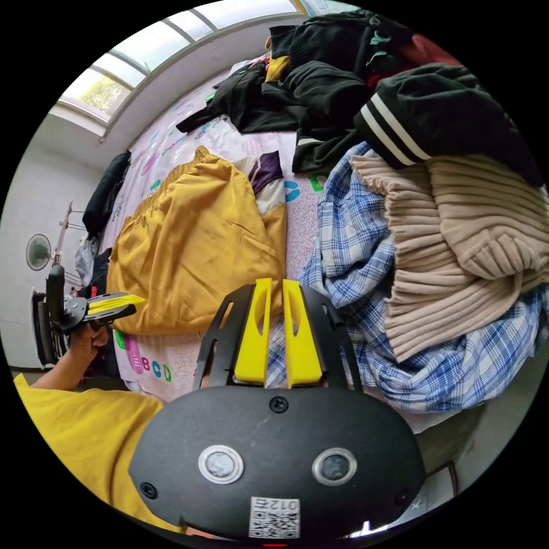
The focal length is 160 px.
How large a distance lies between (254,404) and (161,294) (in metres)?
0.280

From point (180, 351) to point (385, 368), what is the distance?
0.333m

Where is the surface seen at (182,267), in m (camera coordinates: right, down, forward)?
(-0.155, -0.022, 0.237)

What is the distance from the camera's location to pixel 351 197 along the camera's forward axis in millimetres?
144

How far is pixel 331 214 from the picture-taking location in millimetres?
160

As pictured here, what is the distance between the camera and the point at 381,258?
126 millimetres

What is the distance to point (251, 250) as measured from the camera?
0.202m

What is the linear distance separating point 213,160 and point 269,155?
128 millimetres

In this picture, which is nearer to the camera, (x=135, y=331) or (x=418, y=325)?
(x=418, y=325)

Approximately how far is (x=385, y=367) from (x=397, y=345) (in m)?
0.032

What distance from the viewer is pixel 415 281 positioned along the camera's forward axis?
0.110 m

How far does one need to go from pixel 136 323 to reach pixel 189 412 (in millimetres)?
379

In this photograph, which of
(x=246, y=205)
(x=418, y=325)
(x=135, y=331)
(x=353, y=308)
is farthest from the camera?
(x=135, y=331)

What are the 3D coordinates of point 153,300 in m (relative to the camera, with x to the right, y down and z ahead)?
(-0.230, 0.037, 0.248)

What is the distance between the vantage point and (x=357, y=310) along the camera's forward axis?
0.514 feet

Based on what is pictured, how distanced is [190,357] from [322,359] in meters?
0.285

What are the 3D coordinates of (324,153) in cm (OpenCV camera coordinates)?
(7.3, -19.3, 19.4)

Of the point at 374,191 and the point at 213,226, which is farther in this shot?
the point at 213,226

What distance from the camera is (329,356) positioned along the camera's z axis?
66mm

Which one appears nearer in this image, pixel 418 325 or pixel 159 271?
pixel 418 325

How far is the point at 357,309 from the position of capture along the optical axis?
0.514 feet

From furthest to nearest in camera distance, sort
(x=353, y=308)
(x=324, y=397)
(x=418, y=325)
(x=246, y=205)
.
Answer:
(x=246, y=205)
(x=353, y=308)
(x=418, y=325)
(x=324, y=397)

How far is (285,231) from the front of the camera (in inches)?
8.49
